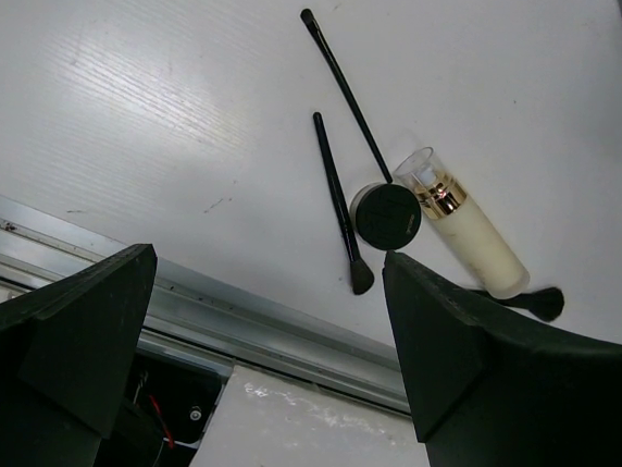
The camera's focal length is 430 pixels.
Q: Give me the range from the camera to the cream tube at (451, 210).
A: 38.9 cm.
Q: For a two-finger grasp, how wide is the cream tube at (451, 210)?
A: 4.4 cm.
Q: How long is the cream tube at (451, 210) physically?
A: 17.1 cm.
